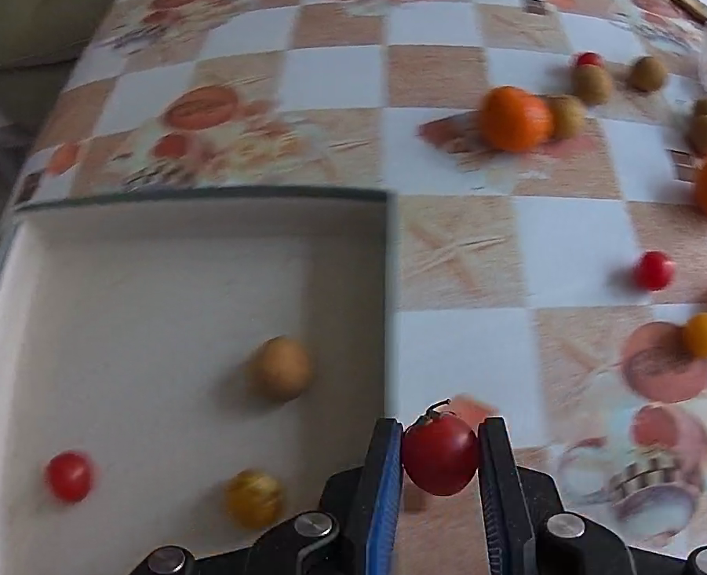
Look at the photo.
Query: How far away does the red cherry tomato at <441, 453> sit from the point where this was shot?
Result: 107 mm.
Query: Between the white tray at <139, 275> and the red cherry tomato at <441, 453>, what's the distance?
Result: 184 mm.
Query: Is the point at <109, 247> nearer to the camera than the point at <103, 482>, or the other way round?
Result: The point at <103, 482>.
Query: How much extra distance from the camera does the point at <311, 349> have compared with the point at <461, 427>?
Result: 95 mm.
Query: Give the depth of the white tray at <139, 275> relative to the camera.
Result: 229 mm.
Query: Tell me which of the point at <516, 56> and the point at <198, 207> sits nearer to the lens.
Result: The point at <198, 207>.
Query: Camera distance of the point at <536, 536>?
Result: 70 mm.
